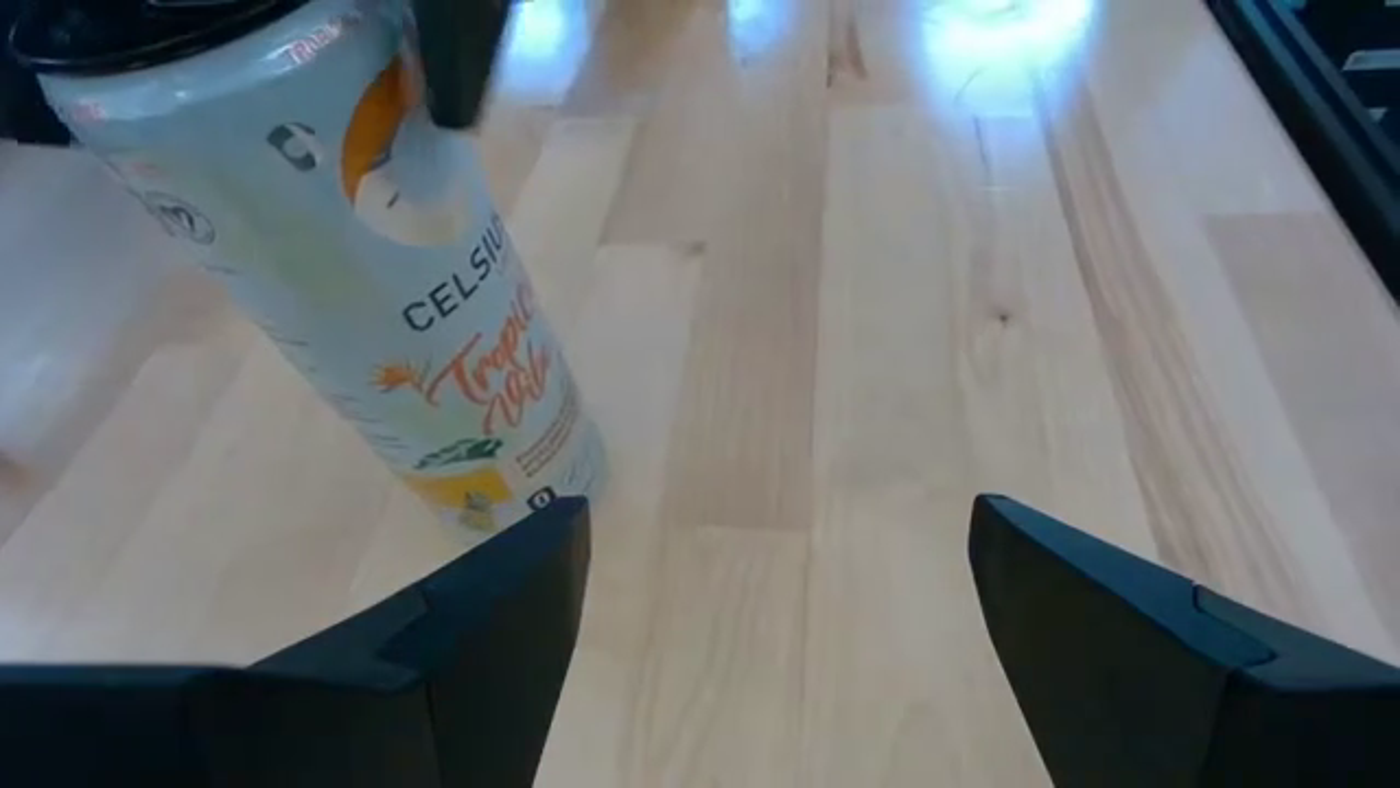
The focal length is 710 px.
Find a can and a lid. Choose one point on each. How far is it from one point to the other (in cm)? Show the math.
Can: pixel (270, 141), depth ≈ 11.0 cm
Lid: pixel (75, 36), depth ≈ 10.4 cm
Gap across the image ≈ 2.9 cm
Depth gap = 11.0 - 10.4 = 0.6 cm
Total distance = √(gap across the image² + depth gap²) = √(2.9² + 0.6²) = 3.0 cm
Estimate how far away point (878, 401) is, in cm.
23.7
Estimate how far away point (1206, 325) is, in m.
0.24
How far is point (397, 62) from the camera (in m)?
0.12
